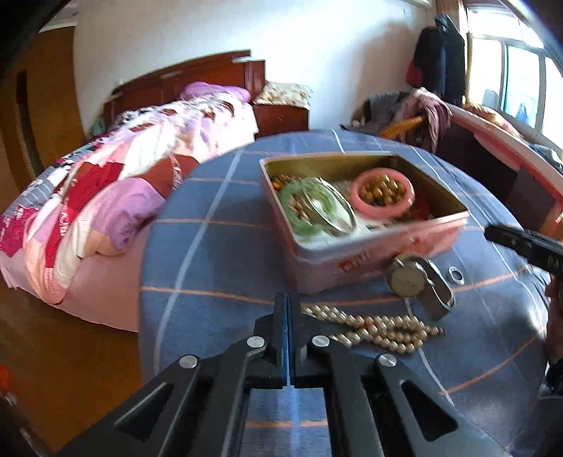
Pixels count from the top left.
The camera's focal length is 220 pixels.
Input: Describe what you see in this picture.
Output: A box holding beads, bangles and other small items sits on a cloth-covered table beside a beaded strand and a dark cuff-like object, with a black gripper in front and a bed behind.
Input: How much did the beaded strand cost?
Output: I can't tell its price from the photo.
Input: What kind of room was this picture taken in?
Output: It looks like a bedroom, with a bed on the left and a window on the right.
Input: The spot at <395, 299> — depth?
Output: 15 cm.
